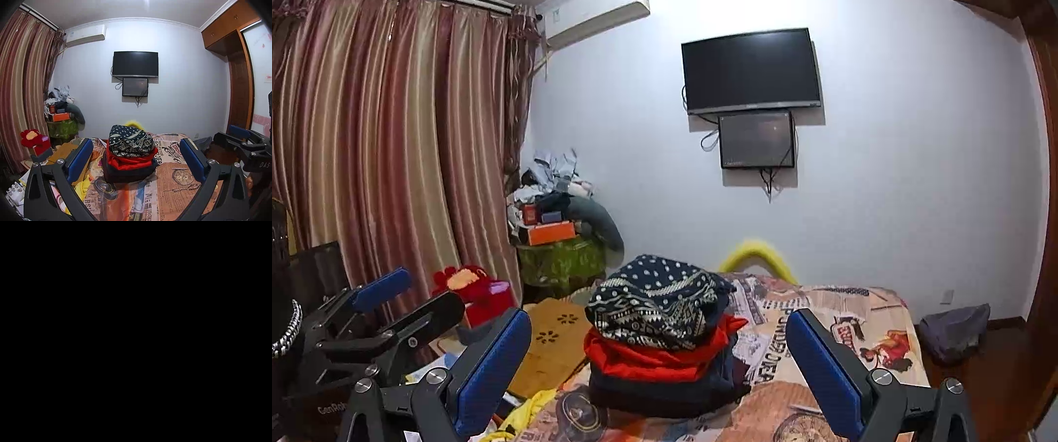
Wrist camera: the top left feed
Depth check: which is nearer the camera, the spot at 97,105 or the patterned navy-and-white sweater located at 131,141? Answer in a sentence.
Between the spot at 97,105 and the patterned navy-and-white sweater located at 131,141, the one that comes first in depth is the patterned navy-and-white sweater located at 131,141.

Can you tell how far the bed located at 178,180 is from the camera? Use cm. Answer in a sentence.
The bed located at 178,180 appears at a camera distance of 42.4 cm.

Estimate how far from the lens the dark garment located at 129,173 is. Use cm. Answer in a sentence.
The distance from the camera to the dark garment located at 129,173 is 40.3 cm.

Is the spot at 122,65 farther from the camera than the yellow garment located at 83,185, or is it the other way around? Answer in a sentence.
Comparing the yellow garment located at 83,185 and the spot at 122,65, the more distant object is the spot at 122,65.

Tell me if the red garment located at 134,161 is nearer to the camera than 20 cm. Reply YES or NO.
NO

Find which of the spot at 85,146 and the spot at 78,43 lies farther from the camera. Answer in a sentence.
Given the spot at 85,146 and the spot at 78,43, the farther one from the lens is the spot at 78,43.

